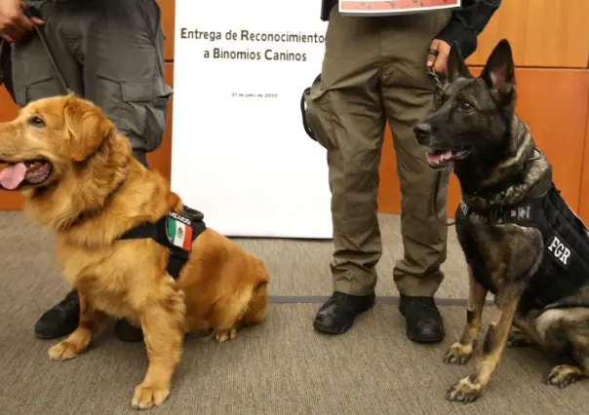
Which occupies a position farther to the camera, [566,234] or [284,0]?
[284,0]

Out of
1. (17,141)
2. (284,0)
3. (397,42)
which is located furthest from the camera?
(284,0)

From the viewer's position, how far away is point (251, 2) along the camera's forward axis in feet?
10.9

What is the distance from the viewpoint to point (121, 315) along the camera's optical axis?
177 cm

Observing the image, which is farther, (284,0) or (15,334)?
(284,0)

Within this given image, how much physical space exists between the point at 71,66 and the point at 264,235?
185 centimetres

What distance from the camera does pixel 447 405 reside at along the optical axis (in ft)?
5.69

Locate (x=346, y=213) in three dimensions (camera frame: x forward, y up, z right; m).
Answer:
(2.27, -0.03, 0.22)

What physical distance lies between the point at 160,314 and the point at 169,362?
0.17 metres

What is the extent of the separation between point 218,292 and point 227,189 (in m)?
1.58

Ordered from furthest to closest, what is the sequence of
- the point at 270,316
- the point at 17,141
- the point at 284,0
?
the point at 284,0 → the point at 270,316 → the point at 17,141

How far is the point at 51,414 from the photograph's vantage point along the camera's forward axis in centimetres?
164

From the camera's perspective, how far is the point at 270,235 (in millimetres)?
3576

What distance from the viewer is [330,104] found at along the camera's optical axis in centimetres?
218

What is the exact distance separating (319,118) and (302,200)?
4.51 ft

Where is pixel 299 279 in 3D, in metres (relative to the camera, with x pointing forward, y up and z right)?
(2.88, -0.38, 0.03)

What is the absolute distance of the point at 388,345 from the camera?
2131 mm

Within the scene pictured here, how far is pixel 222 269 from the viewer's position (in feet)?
6.66

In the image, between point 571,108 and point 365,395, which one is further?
point 571,108

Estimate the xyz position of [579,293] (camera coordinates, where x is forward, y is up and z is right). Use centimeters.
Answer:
(181, -29, 95)

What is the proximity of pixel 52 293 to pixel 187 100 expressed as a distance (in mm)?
1452

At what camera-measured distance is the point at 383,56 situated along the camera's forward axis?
80.4 inches

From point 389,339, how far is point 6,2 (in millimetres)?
1840
